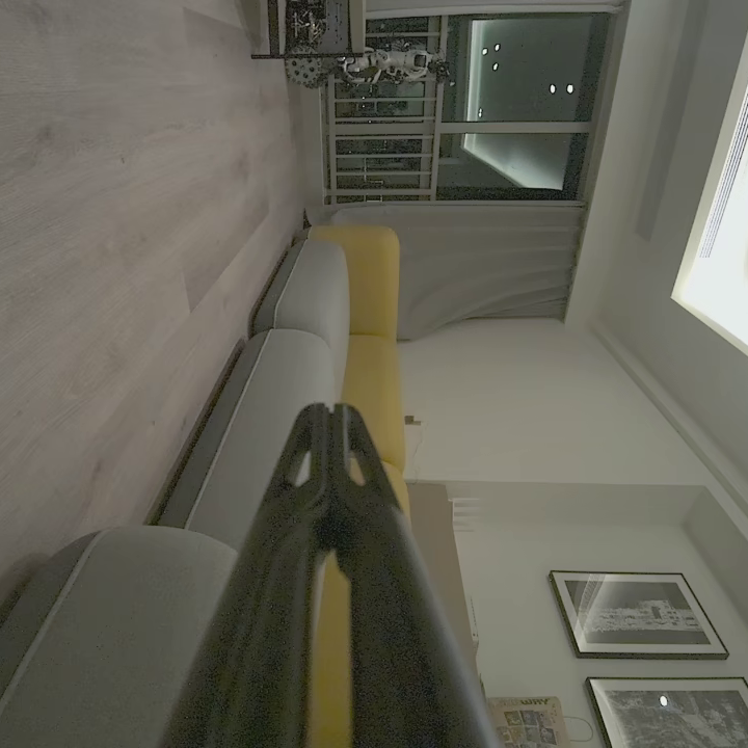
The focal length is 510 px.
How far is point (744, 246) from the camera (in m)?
2.98
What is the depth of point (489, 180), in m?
4.09
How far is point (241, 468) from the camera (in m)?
1.24
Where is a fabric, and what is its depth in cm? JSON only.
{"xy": [486, 252], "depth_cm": 395.0}
